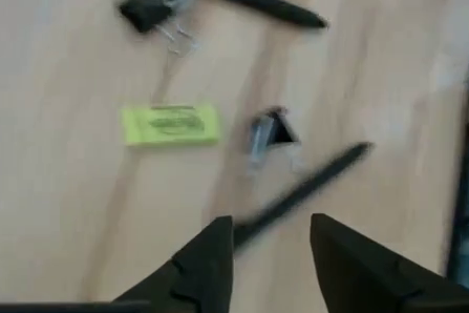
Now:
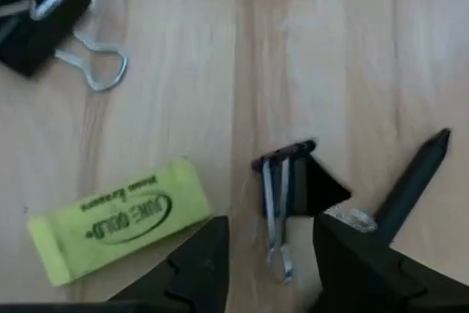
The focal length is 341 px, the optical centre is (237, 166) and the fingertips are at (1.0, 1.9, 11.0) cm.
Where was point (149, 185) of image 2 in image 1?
[191, 110]
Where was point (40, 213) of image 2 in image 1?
[128, 106]
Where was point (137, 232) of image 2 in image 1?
[179, 131]
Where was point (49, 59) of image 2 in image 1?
[156, 29]
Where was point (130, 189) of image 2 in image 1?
[180, 108]
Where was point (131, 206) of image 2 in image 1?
[179, 117]
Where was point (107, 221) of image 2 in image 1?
[165, 119]
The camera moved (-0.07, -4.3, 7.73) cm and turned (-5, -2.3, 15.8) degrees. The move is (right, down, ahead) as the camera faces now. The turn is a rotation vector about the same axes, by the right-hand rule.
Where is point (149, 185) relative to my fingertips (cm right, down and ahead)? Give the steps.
Same point in image 1: (191, 110)
Lens distortion: small
With the camera's turn undone = (191, 110) rotated by (5, 2.3, -15.8) degrees = (186, 93)
Parallax in y = 93 - 185 = -92 px
Pixels from centre = 93 - 166 = -73 px
Depth = (focal length * move down - pixels from centre * move ahead) / parallax = (341 * (-4.3) - (-73) * 7.73) / (-92) = (-1466.3 - (-564.29)) / (-92) = -902.01 / (-92) = 9.8 cm
Right of the camera = (x - centre x) * depth / focal length = (149 - 237) * 9.8 / 341 = -2.5 cm
Down from the camera = (y - centre y) * depth / focal length = (185 - 166) * 9.8 / 341 = 0.5 cm
From the fingertips = (right, down, depth) - fingertips = (-2.5, 0.5, 9.8) - (1.0, 1.9, 11.0) = (-3.5, -1.4, -1.2) cm
Between the fingers? maybe
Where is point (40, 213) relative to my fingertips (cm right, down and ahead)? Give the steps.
Same point in image 1: (128, 106)
Lens distortion: small
With the camera's turn undone = (128, 106) rotated by (5, 2.3, -15.8) degrees = (125, 107)
Parallax in y = 107 - 213 = -106 px
Pixels from centre = 107 - 166 = -59 px
Depth = (focal length * move down - pixels from centre * move ahead) / parallax = (341 * (-4.3) - (-59) * 7.73) / (-106) = (-1466.3 - (-456.07)) / (-106) = -1010.23 / (-106) = 9.5 cm
Right of the camera = (x - centre x) * depth / focal length = (40 - 237) * 9.5 / 341 = -5.5 cm
Down from the camera = (y - centre y) * depth / focal length = (213 - 166) * 9.5 / 341 = 1.3 cm
From the fingertips = (right, down, depth) - fingertips = (-5.5, 1.3, 9.5) - (1.0, 1.9, 11.0) = (-6.5, -0.6, -1.5) cm
Between the fingers? no
